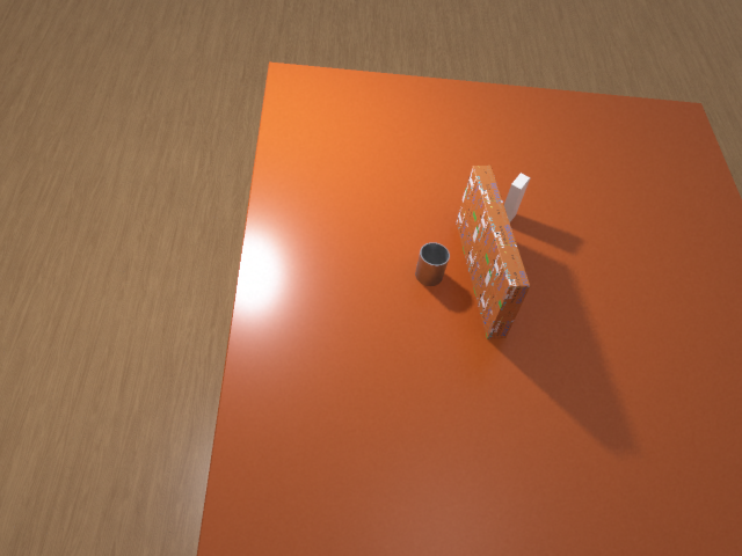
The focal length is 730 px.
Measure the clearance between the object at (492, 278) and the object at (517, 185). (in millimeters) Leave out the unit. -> 45
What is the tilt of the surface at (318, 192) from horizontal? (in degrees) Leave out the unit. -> 0
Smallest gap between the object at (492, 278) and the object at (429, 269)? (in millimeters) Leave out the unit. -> 44
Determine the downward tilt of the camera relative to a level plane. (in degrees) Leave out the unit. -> 52
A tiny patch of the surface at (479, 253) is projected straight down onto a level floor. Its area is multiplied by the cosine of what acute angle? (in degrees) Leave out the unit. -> 90
